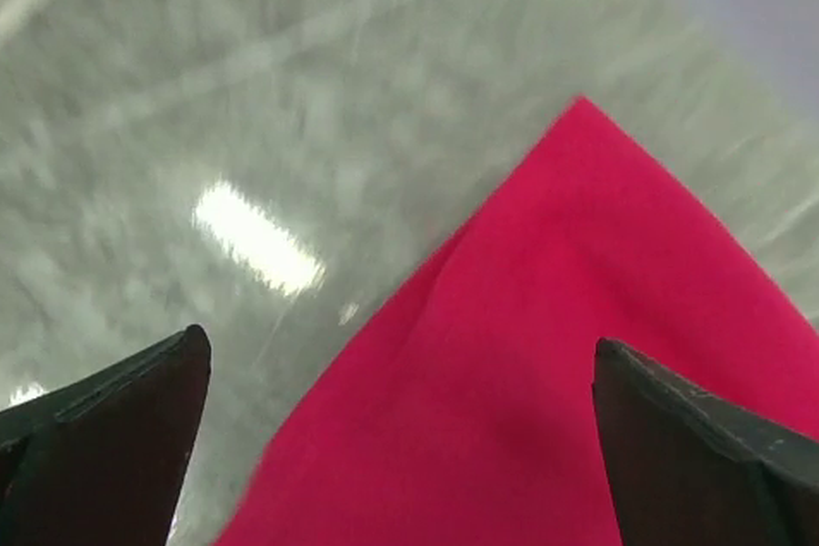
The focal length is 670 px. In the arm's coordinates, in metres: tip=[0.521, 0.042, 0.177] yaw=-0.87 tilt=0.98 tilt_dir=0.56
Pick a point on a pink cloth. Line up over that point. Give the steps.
Pink cloth: pixel (421, 533)
Where the gripper would land: (341, 339)
Offset right in the image ≈ 0.036 m
Offset up in the image ≈ -0.085 m
Image right, in the arm's axes = (cos(yaw), sin(yaw)) = (cos(-0.87), sin(-0.87)) = (0.645, -0.764)
Image up, in the arm's axes = (-sin(yaw), cos(yaw)) = (0.764, 0.645)
Move = offset right × image right + offset up × image up = 0.036 × (0.645, -0.764) + (-0.085) × (0.764, 0.645) = (-0.042, -0.082) m
Target = tip + move = (0.521, 0.042) + (-0.042, -0.082) = (0.479, -0.040) m
Length of the move = √((-0.042)² + (-0.082)²) = 0.092 m
Lined up before the move (within 0.02 m)? 0.092 ≥ 0.02, so no
